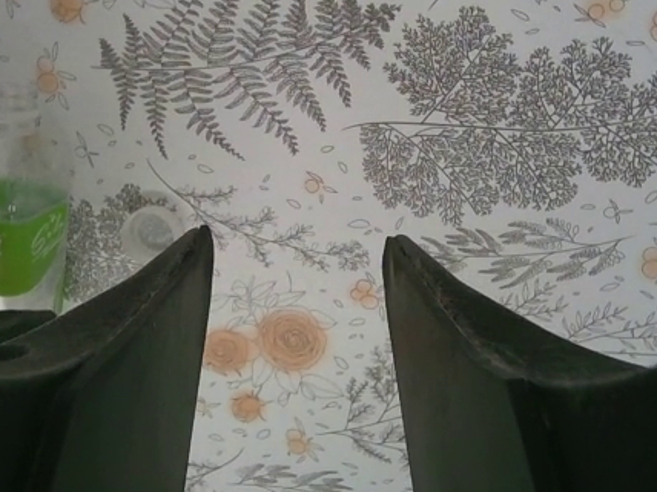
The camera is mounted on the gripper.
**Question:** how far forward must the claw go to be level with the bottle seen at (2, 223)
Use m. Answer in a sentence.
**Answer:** The forward offset of the bottle seen at (2, 223) from the gripper's fingertips along the gripper's axis is 0.086 m.

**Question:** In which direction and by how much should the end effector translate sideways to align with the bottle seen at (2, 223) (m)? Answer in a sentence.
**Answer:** I need to move sideways to line up with the bottle seen at (2, 223), and the move is 0.147 m left.

